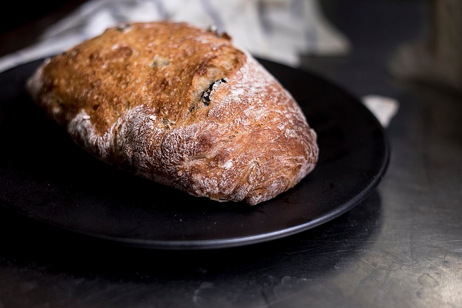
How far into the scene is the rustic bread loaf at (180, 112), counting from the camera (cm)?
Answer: 44.7
